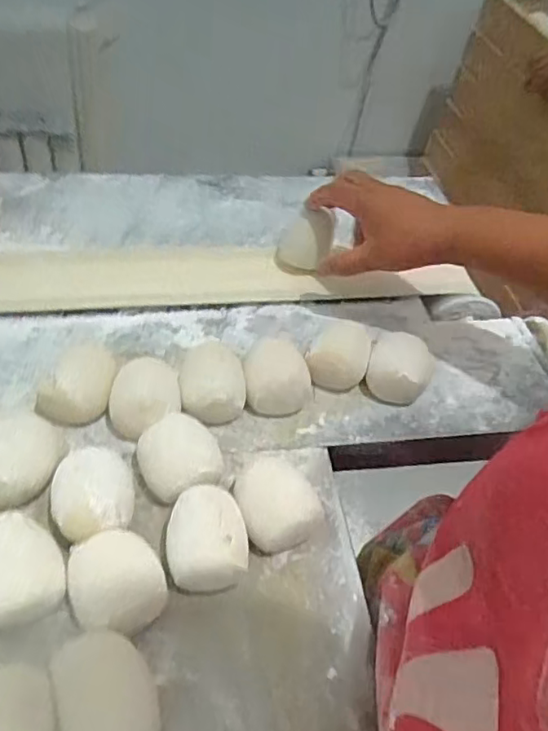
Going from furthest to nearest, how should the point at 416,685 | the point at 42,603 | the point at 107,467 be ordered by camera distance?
the point at 107,467
the point at 42,603
the point at 416,685

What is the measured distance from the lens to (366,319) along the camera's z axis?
57.2 centimetres

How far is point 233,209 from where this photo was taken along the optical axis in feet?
2.187

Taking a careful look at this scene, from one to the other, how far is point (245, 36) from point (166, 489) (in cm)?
62.4

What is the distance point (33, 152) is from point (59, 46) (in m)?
0.281

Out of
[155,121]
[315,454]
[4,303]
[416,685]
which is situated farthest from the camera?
[155,121]

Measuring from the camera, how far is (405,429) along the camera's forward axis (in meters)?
0.490

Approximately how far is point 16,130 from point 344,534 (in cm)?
117.6

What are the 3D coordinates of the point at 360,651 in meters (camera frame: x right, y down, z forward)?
(0.055, 0.181, 0.373)

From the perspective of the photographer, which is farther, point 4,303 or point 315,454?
point 4,303

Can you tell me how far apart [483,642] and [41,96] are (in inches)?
48.24

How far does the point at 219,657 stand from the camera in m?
0.358

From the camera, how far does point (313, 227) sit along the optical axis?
57.1 centimetres

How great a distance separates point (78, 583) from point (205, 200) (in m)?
0.465

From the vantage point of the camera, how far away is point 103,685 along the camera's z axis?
31.9 centimetres

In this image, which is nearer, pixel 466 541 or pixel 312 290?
pixel 466 541

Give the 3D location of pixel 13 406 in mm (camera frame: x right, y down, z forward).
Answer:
(-207, 32, 463)

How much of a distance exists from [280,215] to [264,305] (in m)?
0.157

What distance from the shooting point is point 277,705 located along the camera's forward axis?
0.346 m

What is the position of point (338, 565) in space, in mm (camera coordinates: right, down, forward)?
(45, 138, 406)

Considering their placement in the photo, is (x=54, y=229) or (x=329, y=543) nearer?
(x=329, y=543)

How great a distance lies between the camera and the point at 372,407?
49.9 centimetres

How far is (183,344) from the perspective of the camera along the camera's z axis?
529 millimetres
